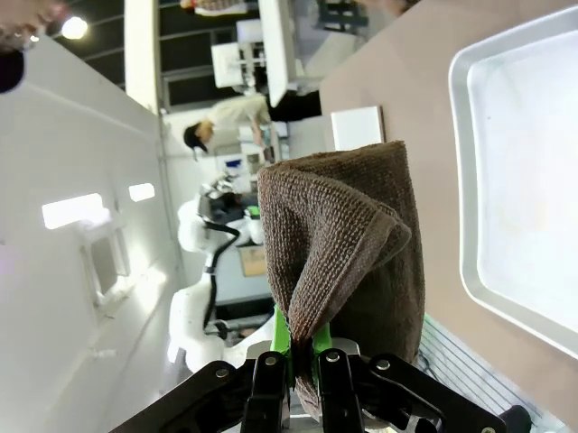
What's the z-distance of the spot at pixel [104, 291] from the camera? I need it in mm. Looks like 2764 mm.
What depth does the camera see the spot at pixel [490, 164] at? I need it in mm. Its depth is about 387 mm.
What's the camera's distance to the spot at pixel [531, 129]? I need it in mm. I'd say 301 mm.
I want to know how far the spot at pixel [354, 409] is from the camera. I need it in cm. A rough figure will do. It's roughly 8 cm from the lens.
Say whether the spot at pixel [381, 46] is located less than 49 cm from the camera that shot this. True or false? False.
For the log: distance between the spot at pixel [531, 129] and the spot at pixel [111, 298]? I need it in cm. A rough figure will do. Looks like 339 cm.
